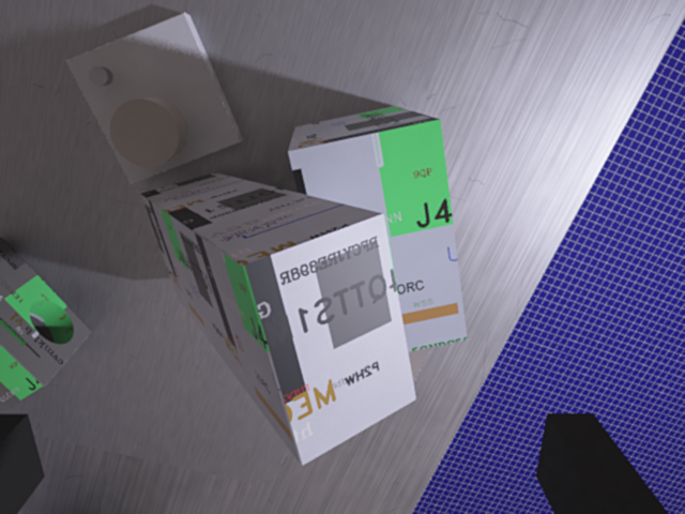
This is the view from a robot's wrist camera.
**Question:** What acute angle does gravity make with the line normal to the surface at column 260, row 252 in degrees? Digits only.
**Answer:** 90

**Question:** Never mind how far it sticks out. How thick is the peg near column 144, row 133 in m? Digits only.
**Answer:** 0.03

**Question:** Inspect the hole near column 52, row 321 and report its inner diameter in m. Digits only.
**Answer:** 0.03

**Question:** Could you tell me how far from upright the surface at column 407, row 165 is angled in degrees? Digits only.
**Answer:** 90

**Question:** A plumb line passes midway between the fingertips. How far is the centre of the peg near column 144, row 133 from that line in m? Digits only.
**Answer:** 0.09

